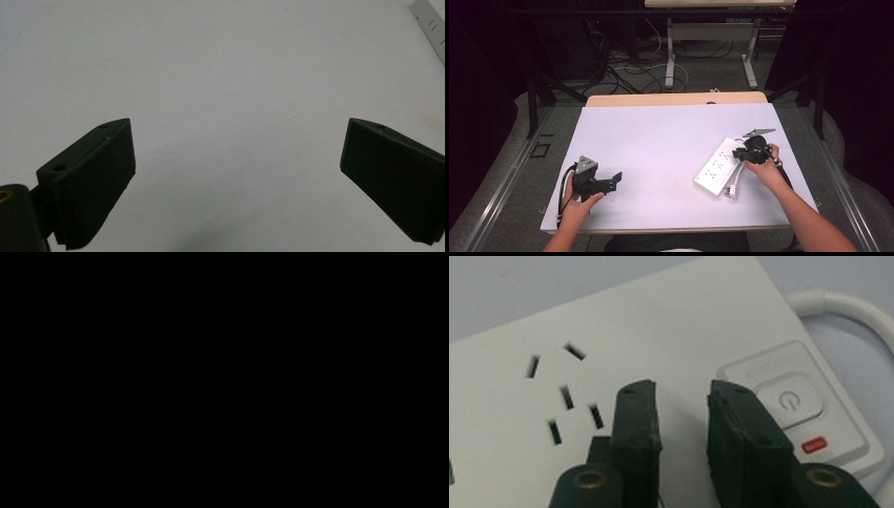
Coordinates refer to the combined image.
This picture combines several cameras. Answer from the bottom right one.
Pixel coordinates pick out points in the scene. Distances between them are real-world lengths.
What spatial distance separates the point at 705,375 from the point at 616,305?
0.126ft

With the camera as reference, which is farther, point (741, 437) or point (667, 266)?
point (667, 266)

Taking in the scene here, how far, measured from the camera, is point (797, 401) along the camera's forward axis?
11.6cm

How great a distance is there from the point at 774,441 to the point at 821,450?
1.80 inches

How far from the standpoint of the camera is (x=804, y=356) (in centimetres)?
12.3

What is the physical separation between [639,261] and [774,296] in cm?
6.6

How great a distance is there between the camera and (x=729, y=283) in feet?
0.454

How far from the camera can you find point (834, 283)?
6.63 inches

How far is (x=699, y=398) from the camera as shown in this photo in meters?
0.115

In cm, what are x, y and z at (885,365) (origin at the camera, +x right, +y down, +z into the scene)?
(7.7, -0.6, 15.1)

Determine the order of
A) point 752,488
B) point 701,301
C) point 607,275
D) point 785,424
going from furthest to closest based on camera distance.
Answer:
point 607,275 → point 701,301 → point 785,424 → point 752,488

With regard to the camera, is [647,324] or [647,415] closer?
[647,415]

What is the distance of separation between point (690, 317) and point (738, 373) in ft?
0.083

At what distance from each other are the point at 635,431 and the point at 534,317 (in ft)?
0.252

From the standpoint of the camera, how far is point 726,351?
0.414 ft

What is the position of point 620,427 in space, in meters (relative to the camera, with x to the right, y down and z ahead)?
(-0.010, 0.009, 0.076)

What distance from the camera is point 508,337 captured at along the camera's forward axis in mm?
129

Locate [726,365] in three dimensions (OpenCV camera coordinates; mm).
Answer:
(16, -5, 124)

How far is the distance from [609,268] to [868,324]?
10.4 cm

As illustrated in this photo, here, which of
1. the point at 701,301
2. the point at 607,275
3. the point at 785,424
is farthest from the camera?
the point at 607,275

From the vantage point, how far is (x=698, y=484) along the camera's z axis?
0.089 metres

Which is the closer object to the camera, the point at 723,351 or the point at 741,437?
the point at 741,437

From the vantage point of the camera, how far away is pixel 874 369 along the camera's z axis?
0.151 meters
